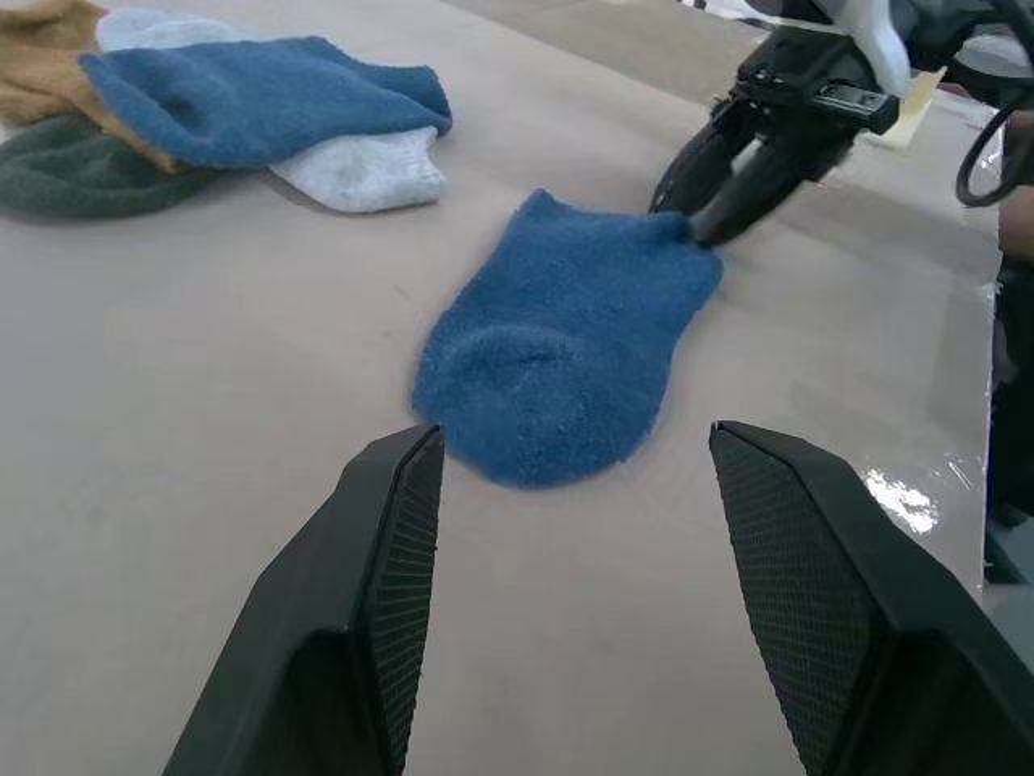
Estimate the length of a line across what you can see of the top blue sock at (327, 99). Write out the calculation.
True size ≈ 15.5 cm
Opposite edges: (111, 112), (444, 93)
Apparent size = √((444 - 111)² + (112 - 93)²) = 334 px
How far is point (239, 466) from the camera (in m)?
0.17
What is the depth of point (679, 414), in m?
0.21
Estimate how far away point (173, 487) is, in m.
0.16
